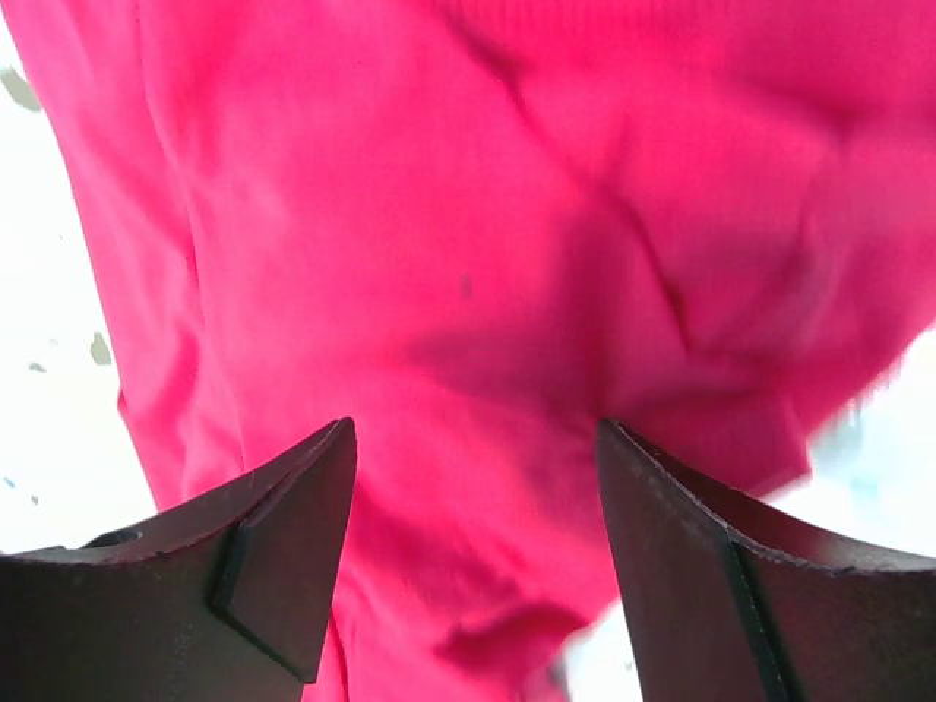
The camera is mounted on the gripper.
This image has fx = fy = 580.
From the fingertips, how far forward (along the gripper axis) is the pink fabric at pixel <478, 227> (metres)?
Around 0.029 m forward.
